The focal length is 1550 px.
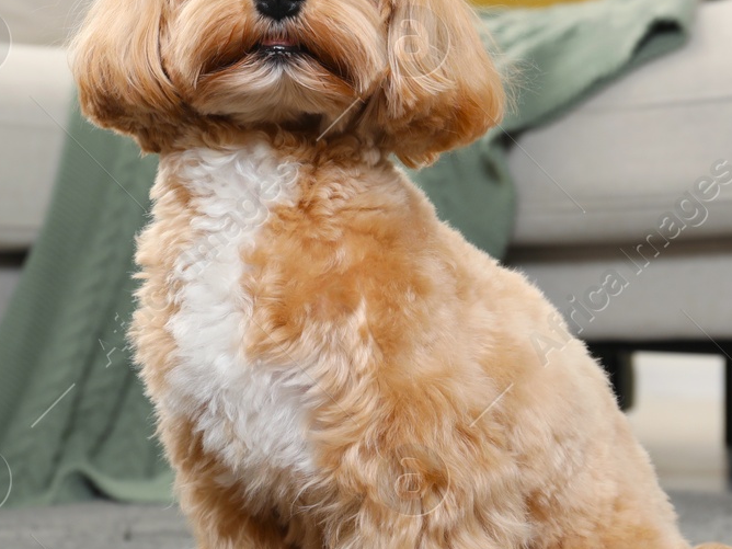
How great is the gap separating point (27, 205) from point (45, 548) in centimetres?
62

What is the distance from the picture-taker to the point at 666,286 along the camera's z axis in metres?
2.25

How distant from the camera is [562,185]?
2.25m

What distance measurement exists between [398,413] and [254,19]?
27cm

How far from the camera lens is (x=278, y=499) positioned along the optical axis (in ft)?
3.53

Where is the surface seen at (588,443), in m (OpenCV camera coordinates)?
(0.15, 0.12, 1.09)

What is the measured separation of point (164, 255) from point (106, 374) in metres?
1.17

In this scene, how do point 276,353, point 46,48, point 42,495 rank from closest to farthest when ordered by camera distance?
point 276,353 → point 42,495 → point 46,48

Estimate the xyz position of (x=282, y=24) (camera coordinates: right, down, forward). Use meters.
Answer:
(-0.05, -0.16, 1.00)

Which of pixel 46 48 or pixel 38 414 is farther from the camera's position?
pixel 46 48

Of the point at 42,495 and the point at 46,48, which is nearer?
the point at 42,495

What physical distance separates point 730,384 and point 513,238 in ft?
2.73

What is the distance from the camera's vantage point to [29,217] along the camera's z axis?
87.0 inches

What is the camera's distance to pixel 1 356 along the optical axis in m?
2.18

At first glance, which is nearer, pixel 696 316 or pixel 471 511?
pixel 471 511

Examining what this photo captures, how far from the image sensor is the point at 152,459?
2.26m

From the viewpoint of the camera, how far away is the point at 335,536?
1057 mm

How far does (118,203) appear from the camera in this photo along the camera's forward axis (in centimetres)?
218

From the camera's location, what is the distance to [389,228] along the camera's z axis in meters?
1.06

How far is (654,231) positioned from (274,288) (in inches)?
49.5

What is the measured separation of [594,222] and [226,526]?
1.22 meters

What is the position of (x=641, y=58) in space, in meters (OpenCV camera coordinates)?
(0.38, -0.30, 2.22)

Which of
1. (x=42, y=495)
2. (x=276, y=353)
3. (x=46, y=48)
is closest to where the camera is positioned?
(x=276, y=353)
